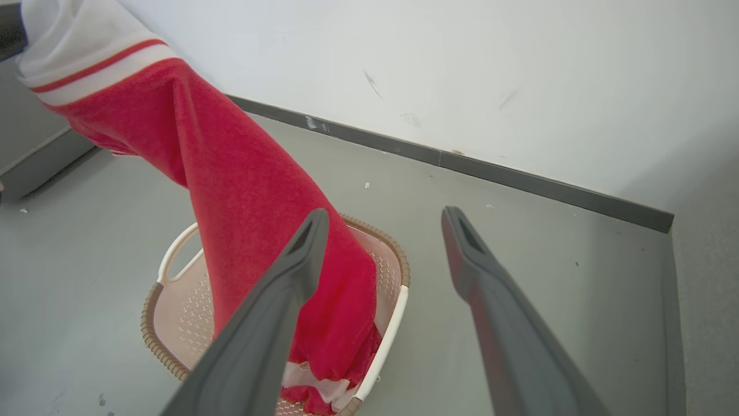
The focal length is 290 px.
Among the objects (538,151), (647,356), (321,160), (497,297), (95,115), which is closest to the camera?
(497,297)

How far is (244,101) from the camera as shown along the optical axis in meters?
0.794

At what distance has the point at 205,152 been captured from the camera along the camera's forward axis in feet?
0.498

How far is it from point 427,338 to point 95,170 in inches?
36.14

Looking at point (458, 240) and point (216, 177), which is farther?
point (216, 177)

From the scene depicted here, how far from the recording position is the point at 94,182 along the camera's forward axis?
0.699m

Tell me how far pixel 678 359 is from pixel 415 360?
0.972 feet

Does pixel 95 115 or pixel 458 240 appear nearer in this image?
pixel 458 240

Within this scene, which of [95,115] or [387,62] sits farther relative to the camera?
[387,62]

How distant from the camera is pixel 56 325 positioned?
46.8cm

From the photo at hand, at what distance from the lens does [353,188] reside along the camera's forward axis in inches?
23.60

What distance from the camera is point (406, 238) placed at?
20.19 inches

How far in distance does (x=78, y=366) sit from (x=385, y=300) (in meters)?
0.504

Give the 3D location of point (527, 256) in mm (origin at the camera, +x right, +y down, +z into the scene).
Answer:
(259, 83, 467)

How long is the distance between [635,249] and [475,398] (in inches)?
14.15

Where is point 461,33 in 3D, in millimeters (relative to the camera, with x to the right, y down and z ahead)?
(127, -241, 395)

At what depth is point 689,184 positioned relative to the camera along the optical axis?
38.6cm

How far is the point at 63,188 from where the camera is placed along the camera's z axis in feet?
2.283

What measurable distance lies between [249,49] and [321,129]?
23.5cm

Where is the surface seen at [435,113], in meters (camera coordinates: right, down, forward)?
(0.119, -0.168, 0.518)

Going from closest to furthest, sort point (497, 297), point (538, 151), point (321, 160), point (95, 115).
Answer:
point (497, 297), point (95, 115), point (538, 151), point (321, 160)

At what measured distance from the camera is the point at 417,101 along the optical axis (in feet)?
1.706

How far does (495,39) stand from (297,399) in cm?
51.8
